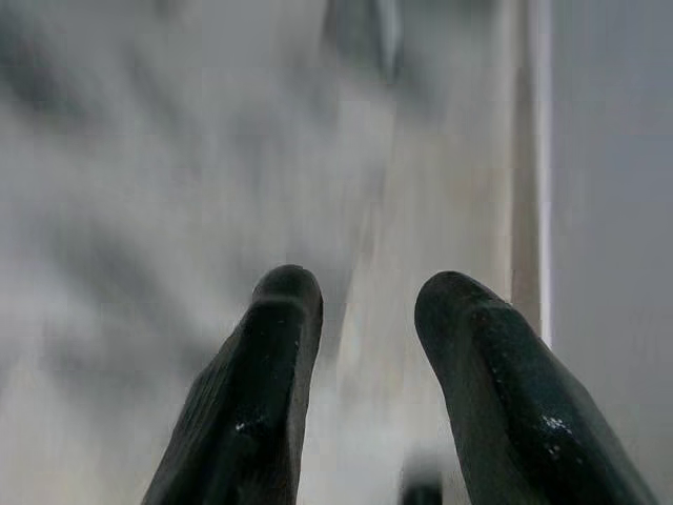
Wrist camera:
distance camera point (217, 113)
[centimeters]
Somewhere near 80.8 centimeters.
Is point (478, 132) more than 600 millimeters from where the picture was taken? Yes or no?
yes
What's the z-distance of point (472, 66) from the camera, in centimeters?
Close to 95.4 centimeters.
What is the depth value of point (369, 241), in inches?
The depth is 29.6 inches.
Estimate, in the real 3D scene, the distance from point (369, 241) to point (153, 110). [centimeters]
Approximately 48.3 centimeters.
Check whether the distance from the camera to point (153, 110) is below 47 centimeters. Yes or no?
no
